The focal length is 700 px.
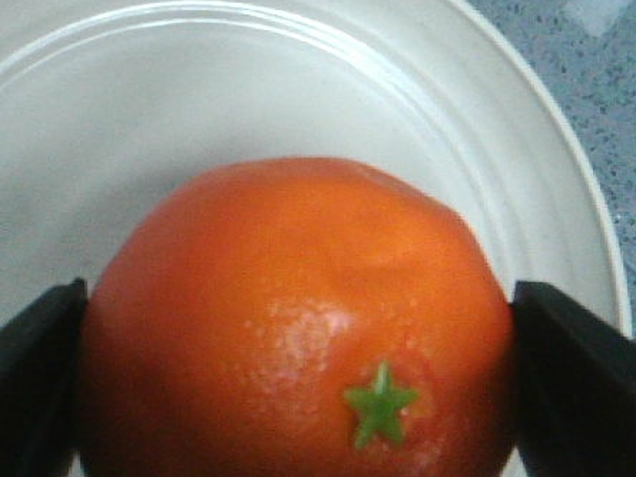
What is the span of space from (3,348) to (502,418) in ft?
0.224

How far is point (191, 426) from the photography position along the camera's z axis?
0.089 meters

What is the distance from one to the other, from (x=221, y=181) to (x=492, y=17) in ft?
0.469

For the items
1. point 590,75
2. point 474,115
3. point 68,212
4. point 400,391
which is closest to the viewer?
point 400,391

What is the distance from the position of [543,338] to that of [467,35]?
106 millimetres

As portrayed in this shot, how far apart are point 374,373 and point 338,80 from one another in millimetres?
121

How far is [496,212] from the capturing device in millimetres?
198

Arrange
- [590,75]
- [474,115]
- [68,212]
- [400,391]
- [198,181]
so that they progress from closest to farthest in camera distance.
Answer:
[400,391], [198,181], [68,212], [474,115], [590,75]

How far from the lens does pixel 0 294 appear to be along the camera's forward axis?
16.6 cm

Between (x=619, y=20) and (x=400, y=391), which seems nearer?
(x=400, y=391)

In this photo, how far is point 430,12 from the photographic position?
182 mm

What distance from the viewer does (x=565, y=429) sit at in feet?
0.318

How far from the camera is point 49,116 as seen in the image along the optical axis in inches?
6.84

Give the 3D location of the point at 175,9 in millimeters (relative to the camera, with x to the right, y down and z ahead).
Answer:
(-37, -59, 177)

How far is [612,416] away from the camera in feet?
0.280

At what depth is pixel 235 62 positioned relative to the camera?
0.188m

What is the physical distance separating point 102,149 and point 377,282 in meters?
0.109

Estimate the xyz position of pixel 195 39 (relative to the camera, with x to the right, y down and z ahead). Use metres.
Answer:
(-0.033, -0.053, 0.184)

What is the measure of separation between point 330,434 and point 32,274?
108mm

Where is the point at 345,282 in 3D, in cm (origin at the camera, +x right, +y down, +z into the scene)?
(0.4, 0.6, 9.1)

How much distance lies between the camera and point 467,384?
96 millimetres
